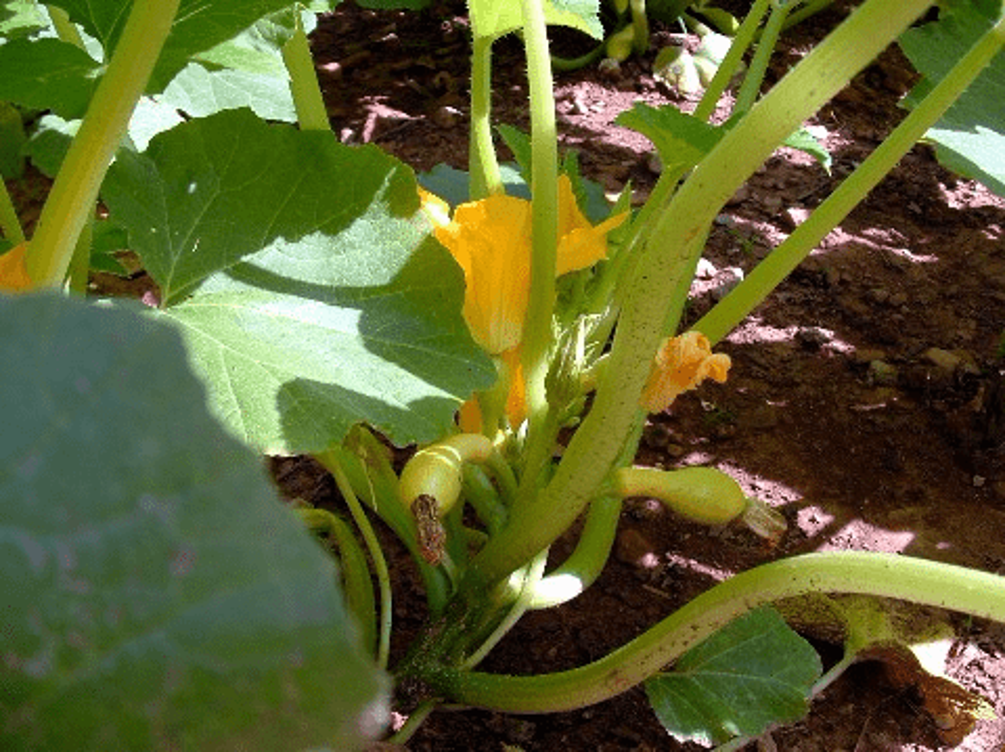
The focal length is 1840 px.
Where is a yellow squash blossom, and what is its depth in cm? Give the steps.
Location: (507, 273)
Edge pixels: (476, 430), (522, 200)
Size in pixels = sqrt((522 - 476)^2 + (430 - 200)^2) = 235 px
Actual size: about 12.8 cm
Distance = focal length * actual size / size in pixels = 1840 * 12.8 / 235 = 100.2 cm
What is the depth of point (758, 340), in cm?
137.8
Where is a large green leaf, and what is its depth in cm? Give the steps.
Location: (300, 279)
Edge pixels: (153, 141), (451, 422)
Size in pixels = sqrt((451 - 153)^2 + (422 - 141)^2) = 410 px
Actual size: about 21.2 cm
Distance = focal length * actual size / size in pixels = 1840 * 21.2 / 410 = 95.1 cm
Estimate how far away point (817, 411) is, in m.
1.30
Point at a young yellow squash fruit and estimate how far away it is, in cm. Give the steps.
Location: (438, 487)
Edge pixels: (419, 551), (459, 434)
Size in pixels = sqrt((459 - 419)^2 + (551 - 434)^2) = 124 px
Actual size: about 6.2 cm
Distance = focal length * actual size / size in pixels = 1840 * 6.2 / 124 = 92.0 cm
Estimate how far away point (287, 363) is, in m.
0.91
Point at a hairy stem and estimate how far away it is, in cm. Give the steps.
Location: (482, 124)
Edge pixels: (480, 36), (482, 197)
Size in pixels = sqrt((482 - 480)^2 + (197 - 36)^2) = 161 px
Actual size: about 9.3 cm
Distance = focal length * actual size / size in pixels = 1840 * 9.3 / 161 = 106.3 cm
